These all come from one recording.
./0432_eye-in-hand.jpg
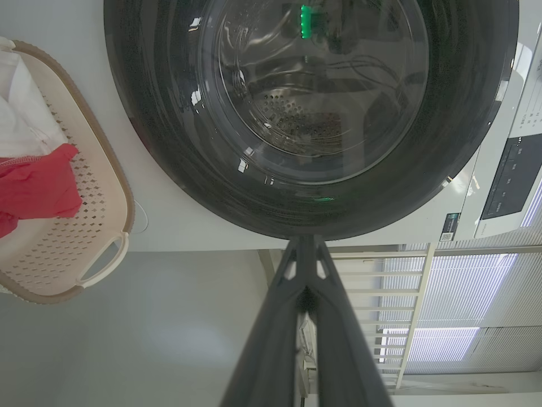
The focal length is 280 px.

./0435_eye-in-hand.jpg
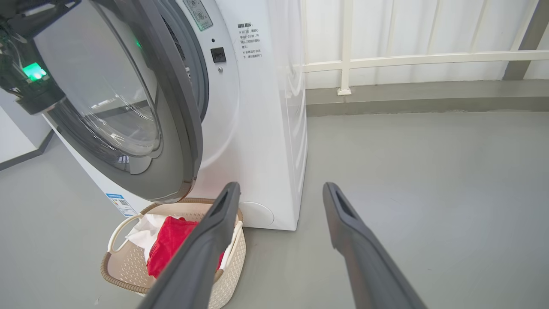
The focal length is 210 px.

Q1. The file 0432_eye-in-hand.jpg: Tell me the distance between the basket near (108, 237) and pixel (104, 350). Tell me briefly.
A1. Around 31.3 cm, point to point.

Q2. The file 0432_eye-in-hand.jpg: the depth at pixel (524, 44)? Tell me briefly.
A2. Approximately 29.2 cm.

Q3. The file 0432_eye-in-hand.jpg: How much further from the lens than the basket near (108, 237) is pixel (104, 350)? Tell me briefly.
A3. Looks like 12.5 cm.

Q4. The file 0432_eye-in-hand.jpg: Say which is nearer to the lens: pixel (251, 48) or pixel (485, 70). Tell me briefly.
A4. Pixel (485, 70) is in front.

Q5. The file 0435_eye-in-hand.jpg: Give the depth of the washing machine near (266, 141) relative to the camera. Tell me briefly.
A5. 41.0 cm, roughly.

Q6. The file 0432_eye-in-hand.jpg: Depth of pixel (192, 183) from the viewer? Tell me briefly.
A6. Maybe 43.0 cm.

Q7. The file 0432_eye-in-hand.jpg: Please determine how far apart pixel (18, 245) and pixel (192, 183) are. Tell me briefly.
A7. They're about 28.7 cm apart.

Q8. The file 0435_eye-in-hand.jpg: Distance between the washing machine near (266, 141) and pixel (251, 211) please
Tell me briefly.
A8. roughly 22.2 cm

